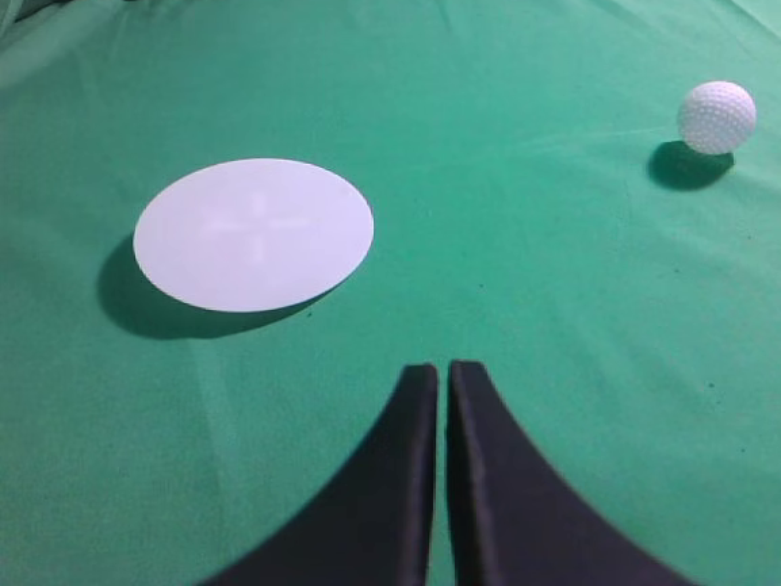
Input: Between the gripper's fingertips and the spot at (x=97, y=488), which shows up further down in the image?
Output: The spot at (x=97, y=488) is further down in the image.
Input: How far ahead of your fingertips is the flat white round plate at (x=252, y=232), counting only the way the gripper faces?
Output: Looks like 219 mm.
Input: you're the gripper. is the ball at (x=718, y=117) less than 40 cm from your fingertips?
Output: yes
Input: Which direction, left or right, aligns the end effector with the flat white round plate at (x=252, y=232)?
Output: Confirmed: left.
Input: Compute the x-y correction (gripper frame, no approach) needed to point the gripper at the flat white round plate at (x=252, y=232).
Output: Move 97 mm left and 47 mm down.
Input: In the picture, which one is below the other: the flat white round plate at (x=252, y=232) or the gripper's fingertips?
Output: In the picture, the gripper's fingertips are below the flat white round plate at (x=252, y=232).
